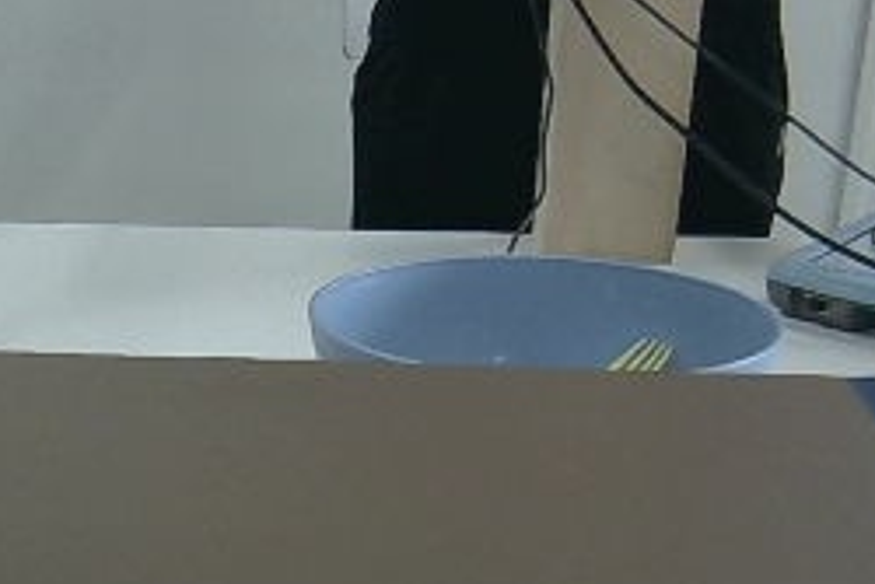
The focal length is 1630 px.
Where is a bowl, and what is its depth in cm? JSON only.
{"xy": [456, 312], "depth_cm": 76.2}
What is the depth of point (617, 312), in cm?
75.7
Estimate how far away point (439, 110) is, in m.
1.428
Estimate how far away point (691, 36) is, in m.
1.096
